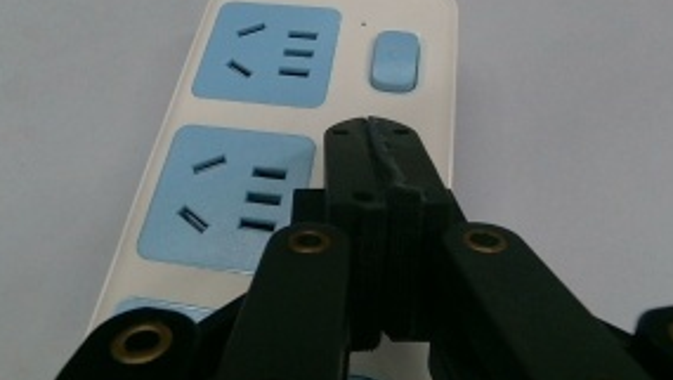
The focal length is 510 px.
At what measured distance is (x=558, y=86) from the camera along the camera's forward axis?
0.156m

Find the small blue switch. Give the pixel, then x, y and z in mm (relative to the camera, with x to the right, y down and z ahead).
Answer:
(393, 62), at (14, -32, 125)

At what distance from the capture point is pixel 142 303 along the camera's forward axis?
10.3cm

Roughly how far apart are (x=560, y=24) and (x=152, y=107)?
0.136 meters

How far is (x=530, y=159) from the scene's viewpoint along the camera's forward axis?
0.477 feet

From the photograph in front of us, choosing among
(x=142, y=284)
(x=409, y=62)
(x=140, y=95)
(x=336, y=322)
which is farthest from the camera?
(x=140, y=95)

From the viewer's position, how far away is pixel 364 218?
7.7 cm

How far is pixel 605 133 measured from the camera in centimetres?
14.8

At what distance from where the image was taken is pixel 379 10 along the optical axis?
0.445 feet

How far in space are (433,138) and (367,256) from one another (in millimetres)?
49

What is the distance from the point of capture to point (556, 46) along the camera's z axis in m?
0.163

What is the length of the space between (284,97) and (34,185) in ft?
0.278

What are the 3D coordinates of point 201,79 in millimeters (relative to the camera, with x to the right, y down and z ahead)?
(-34, -28, 128)

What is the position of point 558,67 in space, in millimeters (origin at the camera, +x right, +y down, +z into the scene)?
(70, -39, 160)

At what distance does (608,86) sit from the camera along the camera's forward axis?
155 mm

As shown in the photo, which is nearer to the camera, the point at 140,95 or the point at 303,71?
the point at 303,71

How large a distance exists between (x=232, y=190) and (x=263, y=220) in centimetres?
1.0

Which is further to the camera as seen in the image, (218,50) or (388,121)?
(218,50)
